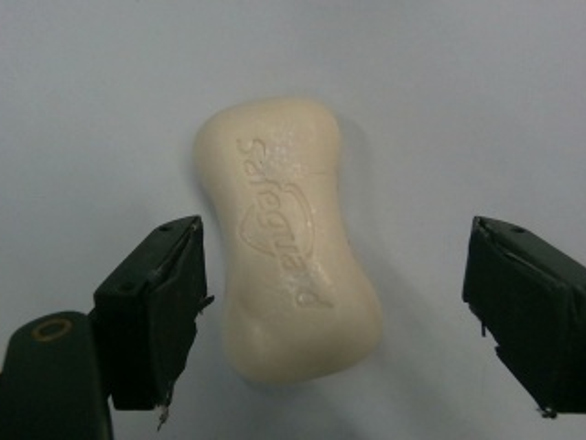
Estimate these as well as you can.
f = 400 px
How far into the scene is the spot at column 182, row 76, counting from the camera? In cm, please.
~16.5 centimeters.
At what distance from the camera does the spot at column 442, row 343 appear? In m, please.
~0.142 meters.
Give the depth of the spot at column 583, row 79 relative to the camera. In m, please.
~0.158 meters.
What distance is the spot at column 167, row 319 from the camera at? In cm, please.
~7.3 centimeters.
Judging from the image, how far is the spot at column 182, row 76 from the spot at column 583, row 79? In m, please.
~0.164 meters.
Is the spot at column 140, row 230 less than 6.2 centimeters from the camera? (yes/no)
No.
